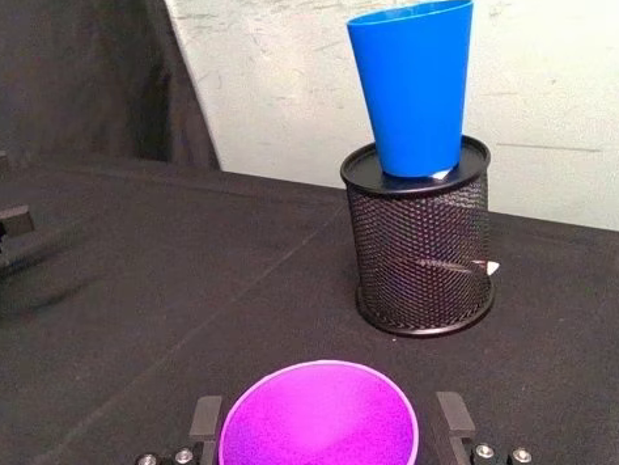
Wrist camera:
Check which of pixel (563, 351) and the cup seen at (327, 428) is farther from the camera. pixel (563, 351)
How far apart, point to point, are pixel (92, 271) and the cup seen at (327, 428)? 33.6 cm
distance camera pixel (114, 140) 93.7 cm
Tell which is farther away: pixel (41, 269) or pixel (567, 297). pixel (41, 269)
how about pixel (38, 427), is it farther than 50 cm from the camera no
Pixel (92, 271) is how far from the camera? 46.1 cm
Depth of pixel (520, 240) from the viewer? 38.8 cm
